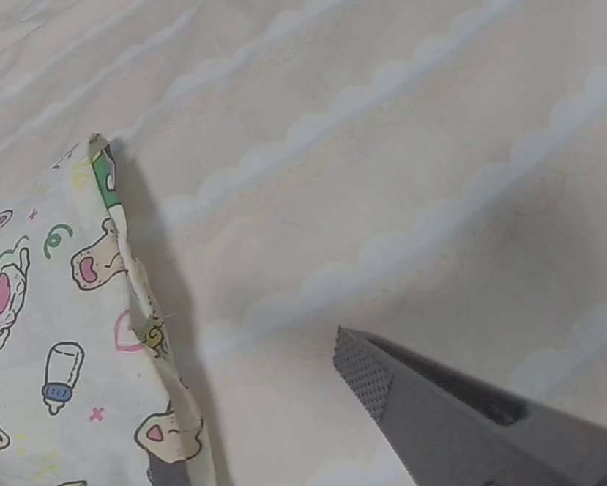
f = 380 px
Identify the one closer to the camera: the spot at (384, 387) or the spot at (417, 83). The spot at (384, 387) is nearer the lens.
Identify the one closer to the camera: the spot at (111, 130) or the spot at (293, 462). The spot at (293, 462) is nearer the lens.
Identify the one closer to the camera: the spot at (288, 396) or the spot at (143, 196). The spot at (288, 396) is nearer the lens.
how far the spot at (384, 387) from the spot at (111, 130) Close to 9.2in.
